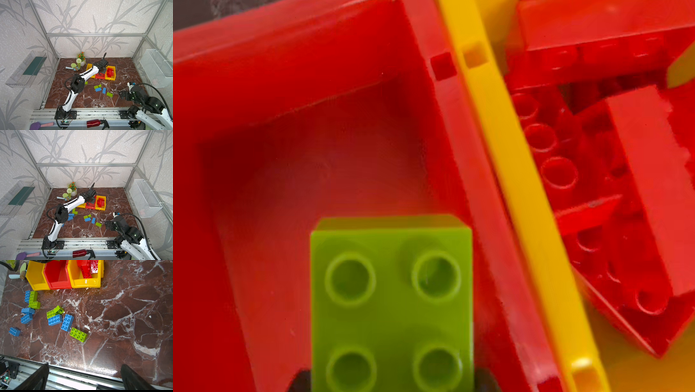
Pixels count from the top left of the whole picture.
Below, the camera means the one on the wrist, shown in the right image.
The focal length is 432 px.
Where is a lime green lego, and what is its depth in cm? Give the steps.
Position in the image: (392, 353)
Edge pixels: (312, 356), (472, 355)
Span in the image = √((472 − 312)² + (356 − 355)²) = 160 px
Physical span ≈ 3.0 cm
Depth = focal length × physical span / span in the image = 432 × 3.0 / 160 = 8.1 cm
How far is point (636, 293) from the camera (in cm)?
16.6
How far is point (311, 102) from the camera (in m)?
0.201
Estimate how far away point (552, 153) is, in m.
0.163
